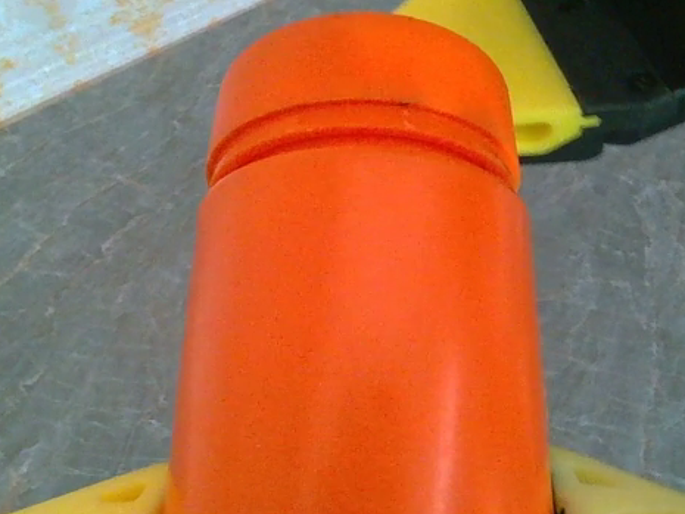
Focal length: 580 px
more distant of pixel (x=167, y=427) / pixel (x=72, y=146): pixel (x=72, y=146)
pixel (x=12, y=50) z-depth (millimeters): 422
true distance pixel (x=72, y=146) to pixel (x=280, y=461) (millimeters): 421
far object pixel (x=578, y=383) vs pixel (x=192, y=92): pixel (x=192, y=92)
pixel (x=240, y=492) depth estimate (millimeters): 62
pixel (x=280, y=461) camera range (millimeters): 61
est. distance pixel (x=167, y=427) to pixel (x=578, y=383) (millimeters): 222
